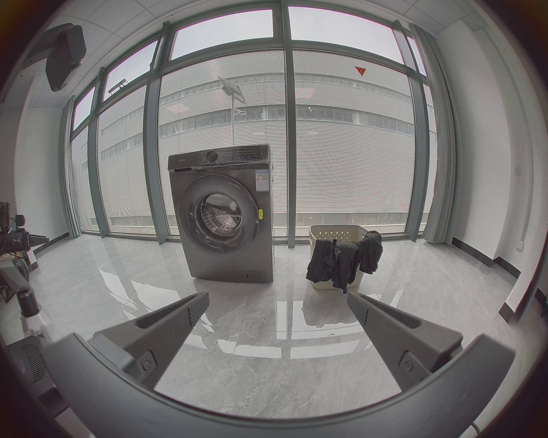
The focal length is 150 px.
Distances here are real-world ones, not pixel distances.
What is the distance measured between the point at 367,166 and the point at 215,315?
174.2 cm

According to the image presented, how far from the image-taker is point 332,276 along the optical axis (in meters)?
0.759

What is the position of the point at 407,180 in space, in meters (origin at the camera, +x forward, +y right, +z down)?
(1.305, 1.517, -0.432)

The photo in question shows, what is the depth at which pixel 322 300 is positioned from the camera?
770 millimetres

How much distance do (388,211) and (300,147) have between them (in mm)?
1203

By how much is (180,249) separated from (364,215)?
1984 millimetres

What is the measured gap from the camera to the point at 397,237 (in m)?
1.424

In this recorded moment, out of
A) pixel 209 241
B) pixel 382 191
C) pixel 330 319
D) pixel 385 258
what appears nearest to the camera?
pixel 330 319

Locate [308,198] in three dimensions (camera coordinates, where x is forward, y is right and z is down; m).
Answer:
(1.412, 0.333, -0.196)

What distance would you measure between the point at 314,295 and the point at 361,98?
5.816ft

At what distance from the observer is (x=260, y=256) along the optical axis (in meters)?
0.858

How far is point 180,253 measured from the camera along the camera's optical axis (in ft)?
4.280

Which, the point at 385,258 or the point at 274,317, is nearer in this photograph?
the point at 274,317

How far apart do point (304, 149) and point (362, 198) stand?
78.0 centimetres

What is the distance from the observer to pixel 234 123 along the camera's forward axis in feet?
4.006

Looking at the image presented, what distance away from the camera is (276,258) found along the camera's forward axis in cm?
123.6

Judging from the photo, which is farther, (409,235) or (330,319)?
(409,235)

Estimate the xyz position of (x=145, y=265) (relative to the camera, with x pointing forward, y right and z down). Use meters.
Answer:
(1.046, -1.160, 0.427)

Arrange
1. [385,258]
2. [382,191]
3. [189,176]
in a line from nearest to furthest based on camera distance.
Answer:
[189,176] → [385,258] → [382,191]

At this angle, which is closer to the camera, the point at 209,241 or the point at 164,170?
the point at 209,241

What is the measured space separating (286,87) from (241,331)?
171.8cm

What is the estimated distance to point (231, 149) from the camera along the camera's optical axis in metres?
0.686

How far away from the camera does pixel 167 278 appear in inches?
36.30
